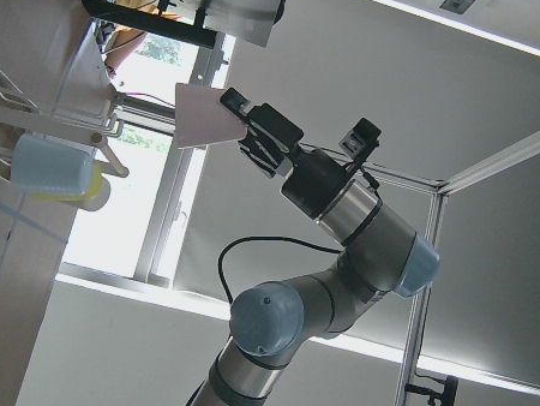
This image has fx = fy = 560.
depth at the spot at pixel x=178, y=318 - 251.7 cm
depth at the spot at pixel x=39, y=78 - 93.4 cm
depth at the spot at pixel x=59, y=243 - 131.3 cm
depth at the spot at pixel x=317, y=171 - 64.7 cm
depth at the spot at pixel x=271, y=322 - 56.3 cm
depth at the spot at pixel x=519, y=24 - 275.5 cm
